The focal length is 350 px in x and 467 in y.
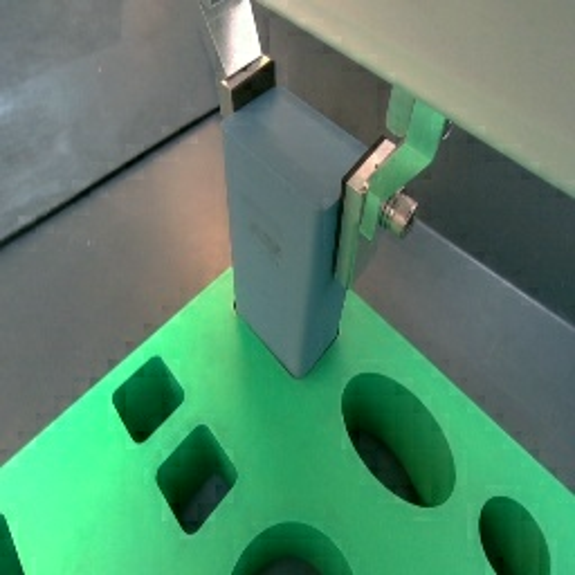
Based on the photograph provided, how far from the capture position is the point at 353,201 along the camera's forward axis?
113mm

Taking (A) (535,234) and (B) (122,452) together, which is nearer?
(B) (122,452)

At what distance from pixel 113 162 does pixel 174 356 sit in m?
0.216

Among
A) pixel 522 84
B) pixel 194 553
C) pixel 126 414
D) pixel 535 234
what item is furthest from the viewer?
pixel 535 234

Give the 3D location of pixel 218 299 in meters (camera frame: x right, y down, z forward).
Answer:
(-0.035, 0.005, 0.201)

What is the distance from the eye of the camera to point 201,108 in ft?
1.271

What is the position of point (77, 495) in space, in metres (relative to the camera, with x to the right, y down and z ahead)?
(-0.086, 0.066, 0.147)

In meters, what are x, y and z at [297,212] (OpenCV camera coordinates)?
(0.006, -0.019, 0.118)

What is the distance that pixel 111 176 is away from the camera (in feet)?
1.091

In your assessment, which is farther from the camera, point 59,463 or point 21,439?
point 21,439

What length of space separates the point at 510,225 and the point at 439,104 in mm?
238

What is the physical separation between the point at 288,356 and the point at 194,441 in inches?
2.15

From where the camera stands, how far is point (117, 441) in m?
0.159

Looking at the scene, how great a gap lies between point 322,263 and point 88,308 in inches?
7.96

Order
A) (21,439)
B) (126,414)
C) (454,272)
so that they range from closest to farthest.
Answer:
1. (126,414)
2. (21,439)
3. (454,272)

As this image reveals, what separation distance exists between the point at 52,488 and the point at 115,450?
26mm

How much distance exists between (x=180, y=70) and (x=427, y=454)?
363 millimetres

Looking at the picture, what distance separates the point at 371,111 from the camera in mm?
326

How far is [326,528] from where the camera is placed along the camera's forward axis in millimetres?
143

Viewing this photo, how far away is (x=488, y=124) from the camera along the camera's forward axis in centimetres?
6.6

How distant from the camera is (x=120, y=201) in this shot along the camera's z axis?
0.316 m

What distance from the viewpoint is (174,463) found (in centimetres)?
16.3

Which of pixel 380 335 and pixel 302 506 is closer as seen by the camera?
pixel 302 506
